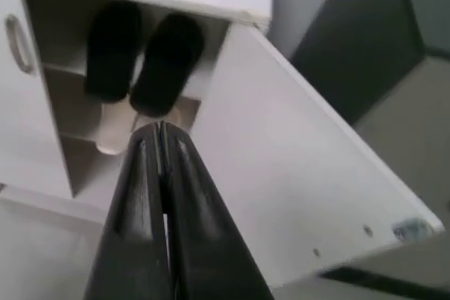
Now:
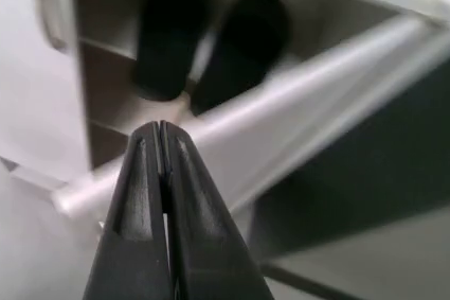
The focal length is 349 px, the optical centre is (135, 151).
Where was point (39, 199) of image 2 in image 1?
[27, 215]
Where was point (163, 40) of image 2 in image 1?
[108, 59]
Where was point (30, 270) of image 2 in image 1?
[24, 281]
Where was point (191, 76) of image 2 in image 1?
[133, 84]
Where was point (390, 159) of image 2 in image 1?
hidden
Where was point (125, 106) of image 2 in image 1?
[90, 119]
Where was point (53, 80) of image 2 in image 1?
[25, 99]
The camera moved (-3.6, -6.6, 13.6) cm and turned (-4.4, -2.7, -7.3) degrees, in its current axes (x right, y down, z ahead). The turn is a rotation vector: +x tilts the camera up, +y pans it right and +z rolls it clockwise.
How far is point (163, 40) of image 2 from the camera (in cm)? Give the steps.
In image 1: (108, 59)
Lens distortion: small
Without the rotation = (108, 59) rotated by (4.4, 2.7, 7.3) degrees = (138, 28)
Disparity in x = 138 - 163 = -25 px
Pixels from centre = 138 - 135 = 3 px
Depth = (focal length · move right - pixels from centre · move ahead) / disparity = (349 · (-3.6) - 3 · 13.6) / (-25) = (-1256.4 - 40.8) / (-25) = -1297.2 / (-25) = 51.9 cm
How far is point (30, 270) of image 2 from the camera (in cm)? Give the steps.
In image 1: (24, 281)
Lens distortion: small
Without the rotation = (24, 281) rotated by (4.4, 2.7, 7.3) degrees = (31, 236)
Disparity in y = 236 - 270 = -34 px
Pixels from centre = 236 - 151 = 85 px
Depth = (focal length · move down - pixels from centre · move ahead) / disparity = (349 · (-6.6) - 85 · 13.6) / (-34) = (-2303.4 - 1156) / (-34) = -3459.4 / (-34) = 101.7 cm
